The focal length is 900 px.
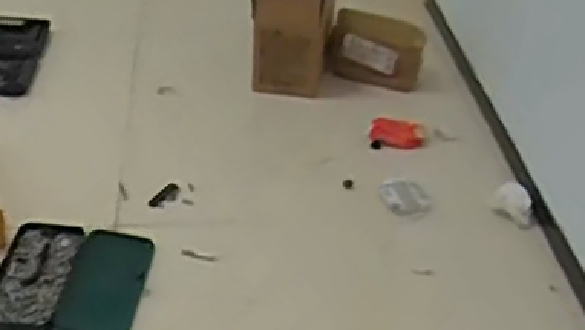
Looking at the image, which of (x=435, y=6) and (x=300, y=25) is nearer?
(x=300, y=25)

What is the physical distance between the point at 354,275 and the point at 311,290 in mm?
78

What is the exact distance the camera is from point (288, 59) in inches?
75.11

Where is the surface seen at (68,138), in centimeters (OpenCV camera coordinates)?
(-45.0, -5.2, 179.8)

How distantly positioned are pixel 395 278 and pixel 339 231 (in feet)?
0.43

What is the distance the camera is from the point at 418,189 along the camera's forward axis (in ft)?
5.37

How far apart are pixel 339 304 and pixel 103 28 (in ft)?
3.08

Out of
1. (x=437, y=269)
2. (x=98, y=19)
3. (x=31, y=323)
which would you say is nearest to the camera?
(x=31, y=323)

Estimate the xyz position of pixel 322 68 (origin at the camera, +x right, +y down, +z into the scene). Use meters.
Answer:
(0.066, -0.213, 1.990)

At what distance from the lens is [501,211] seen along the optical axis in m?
1.62

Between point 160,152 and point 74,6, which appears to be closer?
point 160,152

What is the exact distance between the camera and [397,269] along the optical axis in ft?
4.99

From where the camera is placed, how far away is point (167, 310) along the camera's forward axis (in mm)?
1443

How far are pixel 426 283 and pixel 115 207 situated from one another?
0.56 metres

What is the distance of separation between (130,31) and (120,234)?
672 millimetres

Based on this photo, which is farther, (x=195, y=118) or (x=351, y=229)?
(x=195, y=118)

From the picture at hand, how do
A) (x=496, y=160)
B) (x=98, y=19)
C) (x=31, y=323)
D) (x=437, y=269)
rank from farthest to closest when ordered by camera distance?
1. (x=98, y=19)
2. (x=496, y=160)
3. (x=437, y=269)
4. (x=31, y=323)

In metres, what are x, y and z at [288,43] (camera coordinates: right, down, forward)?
(-0.008, -0.251, 1.868)

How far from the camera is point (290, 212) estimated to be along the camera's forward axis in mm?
1606

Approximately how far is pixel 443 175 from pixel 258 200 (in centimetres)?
34.0

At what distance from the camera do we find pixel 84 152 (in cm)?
175.1

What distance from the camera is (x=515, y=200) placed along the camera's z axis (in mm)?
1616

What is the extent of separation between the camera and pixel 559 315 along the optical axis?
1447mm
